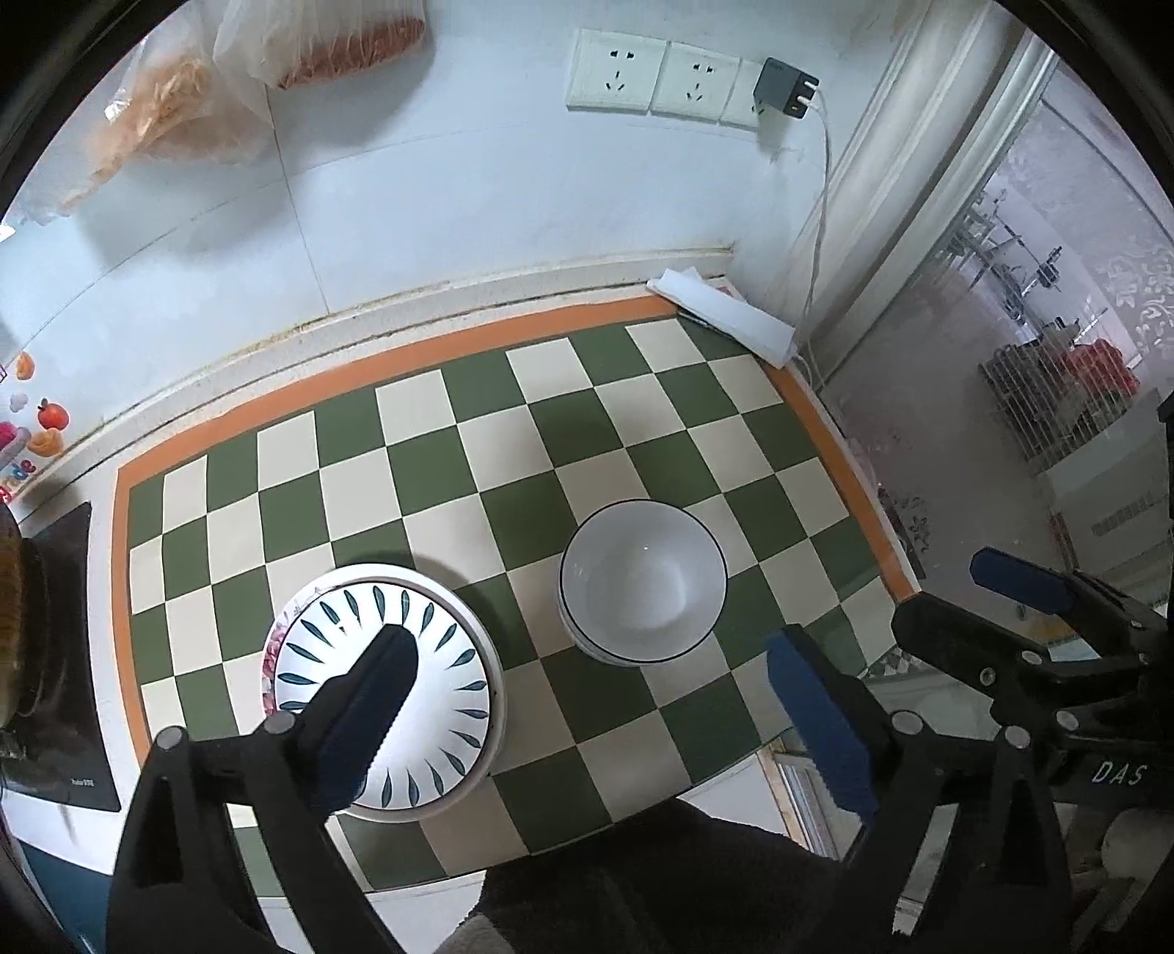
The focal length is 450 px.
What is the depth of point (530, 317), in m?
0.514
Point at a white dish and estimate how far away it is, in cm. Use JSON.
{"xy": [642, 574], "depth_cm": 34.7}
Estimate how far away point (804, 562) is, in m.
0.436
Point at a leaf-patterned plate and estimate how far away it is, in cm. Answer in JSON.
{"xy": [442, 743], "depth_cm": 29.4}
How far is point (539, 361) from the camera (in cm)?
48.7
